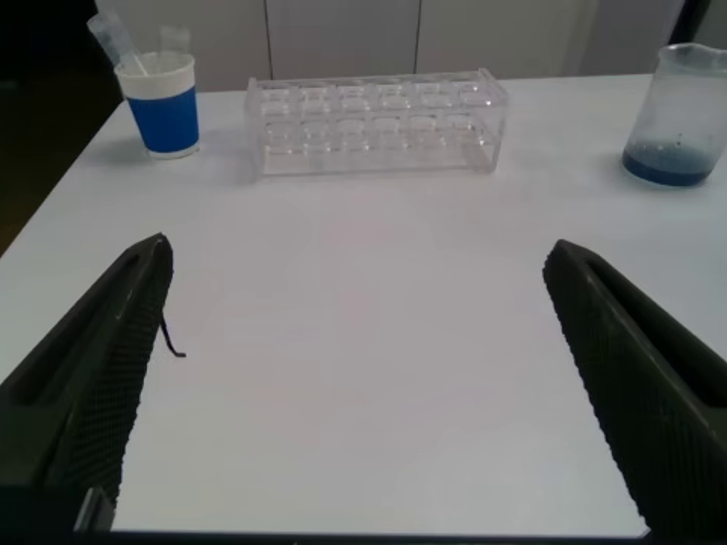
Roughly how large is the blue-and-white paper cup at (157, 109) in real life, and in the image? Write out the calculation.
Real size ~ 10.6 cm
Endpoints: (153, 54), (162, 158)
Size in pixels = sqrt((162 - 153)**2 + (158 - 54)**2) = 104 px
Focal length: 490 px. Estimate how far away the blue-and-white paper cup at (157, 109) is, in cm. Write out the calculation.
Depth = focal length * real size / size in pixels = 490 * 10.6 / 104 = 49.9 cm
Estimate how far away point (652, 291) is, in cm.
34.4
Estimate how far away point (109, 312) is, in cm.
8.8
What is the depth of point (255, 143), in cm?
46.2
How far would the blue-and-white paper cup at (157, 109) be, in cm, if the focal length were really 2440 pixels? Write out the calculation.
Depth = focal length * real size / size in pixels = 2440 * 10.6 / 104 = 248.7 cm
